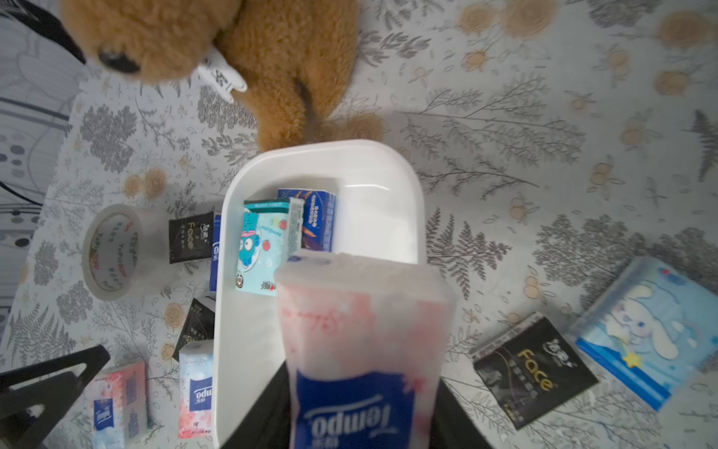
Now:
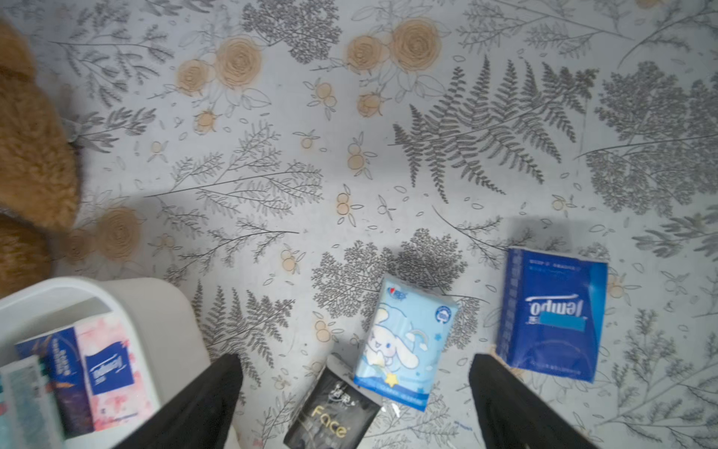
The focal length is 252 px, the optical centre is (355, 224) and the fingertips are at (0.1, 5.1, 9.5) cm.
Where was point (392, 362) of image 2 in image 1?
[641, 343]
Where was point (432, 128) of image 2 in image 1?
out of view
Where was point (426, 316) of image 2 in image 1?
[708, 313]
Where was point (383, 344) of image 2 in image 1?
[634, 321]
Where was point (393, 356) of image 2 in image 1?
[645, 338]
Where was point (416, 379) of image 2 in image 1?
[667, 372]
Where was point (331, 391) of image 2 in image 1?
[546, 342]
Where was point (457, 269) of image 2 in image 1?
out of view
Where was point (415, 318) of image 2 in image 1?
[691, 309]
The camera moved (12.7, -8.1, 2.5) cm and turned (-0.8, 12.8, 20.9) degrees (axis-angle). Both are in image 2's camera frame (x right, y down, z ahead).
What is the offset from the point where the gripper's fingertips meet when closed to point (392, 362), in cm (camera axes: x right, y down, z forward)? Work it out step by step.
Match in image 1: (641, 343)
Lens distortion: small
Without the rotation = (641, 343) rotated by (0.8, -12.8, -20.9) degrees = (554, 237)
Parallax in x = 554 − 392 = 162 px
Pixels from centre = 554 − 355 = 199 px
Depth = (focal length × move right − pixels from centre × move ahead) ÷ parallax = (252 × 12.7 − 199 × 2.5) ÷ 162 = (3200.4 − 497.5) ÷ 162 = 2702.9 ÷ 162 = 16.7 cm
Right of the camera ≈ 2.5 cm
Down from the camera ≈ 8.6 cm
Offset = (right, down, depth) − fingertips = (2.5, 8.6, 16.7) − (0.1, 5.1, 9.5) = (2.4, 3.5, 7.2) cm
If I closed now, would that point be between the fingertips? no
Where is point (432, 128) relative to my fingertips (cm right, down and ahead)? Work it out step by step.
Match in image 1: out of view, so can't triangulate
Depth ≈ 19.8 cm
Right of the camera ≈ 6.1 cm
Down from the camera ≈ -7.0 cm
Offset = (right, down, depth) − fingertips = (6.1, -7.0, 19.8) − (0.1, 5.1, 9.5) = (6.0, -12.1, 10.3) cm
If I closed now, would that point be between the fingertips? no
